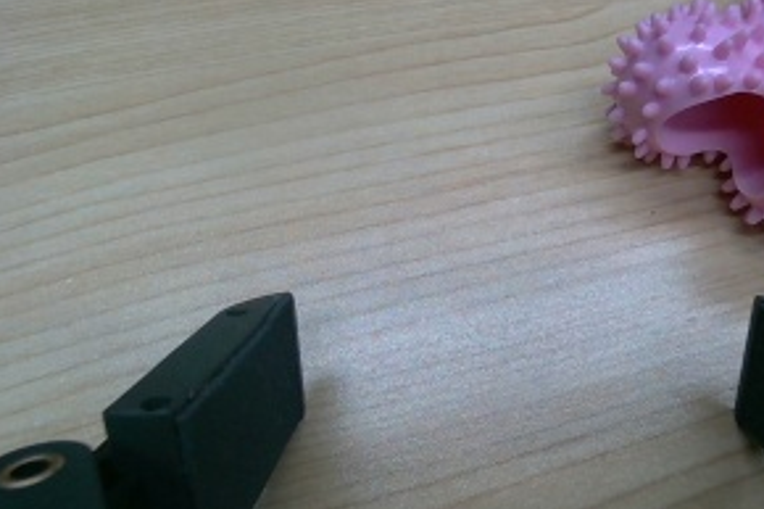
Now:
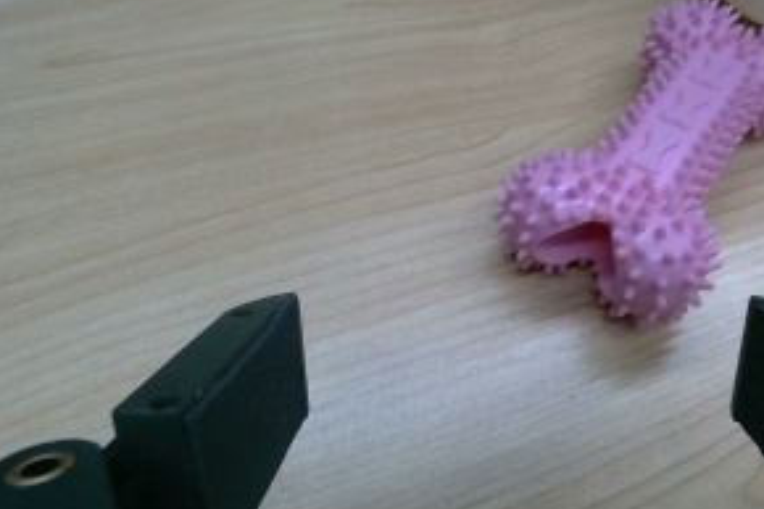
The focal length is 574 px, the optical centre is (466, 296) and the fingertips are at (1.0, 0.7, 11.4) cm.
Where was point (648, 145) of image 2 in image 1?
out of view
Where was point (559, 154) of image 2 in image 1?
[702, 5]
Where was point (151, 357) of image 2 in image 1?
[164, 233]
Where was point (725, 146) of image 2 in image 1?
out of view
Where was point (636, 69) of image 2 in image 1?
out of view
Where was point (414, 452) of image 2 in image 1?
[489, 372]
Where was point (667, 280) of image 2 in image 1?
out of view
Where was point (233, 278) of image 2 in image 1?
[268, 148]
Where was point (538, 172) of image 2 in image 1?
[676, 24]
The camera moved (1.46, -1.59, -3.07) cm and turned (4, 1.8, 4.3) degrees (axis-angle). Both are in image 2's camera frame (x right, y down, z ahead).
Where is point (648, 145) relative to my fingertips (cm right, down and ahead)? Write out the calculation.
Match in image 1: out of view, so can't triangulate
Estimated depth ≈ 14.9 cm
Right of the camera = (x - centre x) * depth / focal length = (648 - 466) * 14.9 / 574 = 4.7 cm
Down from the camera = (y - centre y) * depth / focal length = (145 - 296) * 14.9 / 574 = -3.9 cm
From the fingertips = (right, down, depth) - fingertips = (4.7, -3.9, 14.9) - (1.0, 0.7, 11.4) = (3.7, -4.6, 3.5) cm
Between the fingers? no
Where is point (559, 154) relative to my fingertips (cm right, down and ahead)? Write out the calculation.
Match in image 1: (702, 5)
Lens distortion: small
Corrected for the turn = (702, 5) rotated by (-4, -1.8, -4.3) degrees = (654, 41)
Disparity in y = 41 - 154 = -113 px
Pixels from centre = 41 - 296 = -255 px
Depth = (focal length * move down - pixels from centre * move ahead) / disparity = (574 * (-1.59) - (-255) * (-3.07)) / (-113) = (-912.66 - 782.85) / (-113) = -1695.51 / (-113) = 15.0 cm
Right of the camera = (x - centre x) * depth / focal length = (559 - 466) * 15.0 / 574 = 2.4 cm
Down from the camera = (y - centre y) * depth / focal length = (154 - 296) * 15.0 / 574 = -3.7 cm
From the fingertips = (right, down, depth) - fingertips = (2.4, -3.7, 15.0) - (1.0, 0.7, 11.4) = (1.4, -4.4, 3.6) cm
Between the fingers? no
